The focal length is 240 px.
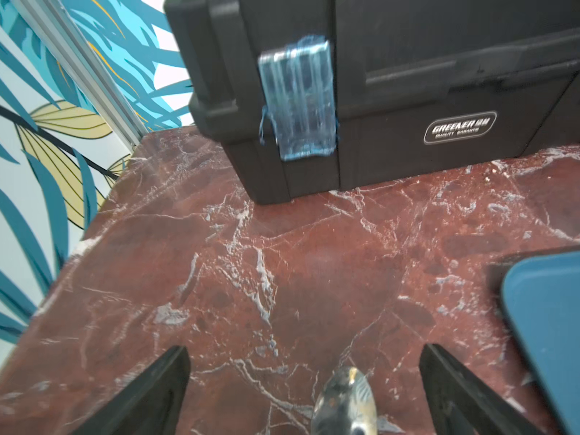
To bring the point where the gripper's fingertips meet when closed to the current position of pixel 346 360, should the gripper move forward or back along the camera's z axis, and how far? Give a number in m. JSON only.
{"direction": "forward", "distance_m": 0.071}

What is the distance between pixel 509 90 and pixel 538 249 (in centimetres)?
11.9

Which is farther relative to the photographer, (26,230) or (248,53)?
(26,230)

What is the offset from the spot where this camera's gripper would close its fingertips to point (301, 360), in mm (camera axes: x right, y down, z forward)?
(2, 44, 77)

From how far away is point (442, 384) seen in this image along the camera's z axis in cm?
7.8

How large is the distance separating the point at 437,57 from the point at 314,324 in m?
0.20

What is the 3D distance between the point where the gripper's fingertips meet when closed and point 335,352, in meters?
0.09

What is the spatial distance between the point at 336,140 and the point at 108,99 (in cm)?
39.4

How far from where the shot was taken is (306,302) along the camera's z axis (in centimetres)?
19.6

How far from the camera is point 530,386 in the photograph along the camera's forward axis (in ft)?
0.45

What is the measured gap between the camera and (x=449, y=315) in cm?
16.8

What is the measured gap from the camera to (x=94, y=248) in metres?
0.28

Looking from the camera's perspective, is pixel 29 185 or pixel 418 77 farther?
pixel 29 185

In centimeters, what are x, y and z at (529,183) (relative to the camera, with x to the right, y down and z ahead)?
(22.8, -3.1, 21.8)

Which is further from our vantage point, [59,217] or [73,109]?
[73,109]

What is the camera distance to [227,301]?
210 millimetres

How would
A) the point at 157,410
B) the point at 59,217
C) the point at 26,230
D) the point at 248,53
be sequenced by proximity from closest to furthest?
the point at 157,410
the point at 248,53
the point at 26,230
the point at 59,217

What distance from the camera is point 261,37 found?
147mm

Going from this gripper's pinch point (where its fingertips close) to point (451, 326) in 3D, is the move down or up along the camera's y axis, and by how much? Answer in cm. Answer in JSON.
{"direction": "down", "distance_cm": 2.1}

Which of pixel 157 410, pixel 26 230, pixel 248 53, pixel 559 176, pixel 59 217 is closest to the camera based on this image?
pixel 157 410

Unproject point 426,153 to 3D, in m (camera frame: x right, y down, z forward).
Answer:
(0.129, -0.057, 0.222)

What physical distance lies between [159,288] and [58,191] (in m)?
0.23

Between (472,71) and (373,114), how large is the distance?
0.224 feet

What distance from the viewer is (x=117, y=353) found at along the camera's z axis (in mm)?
203

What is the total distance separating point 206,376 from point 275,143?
0.559ft

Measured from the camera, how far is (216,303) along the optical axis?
21.1cm

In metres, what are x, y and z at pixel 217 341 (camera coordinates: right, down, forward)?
(-0.055, 0.090, 0.192)
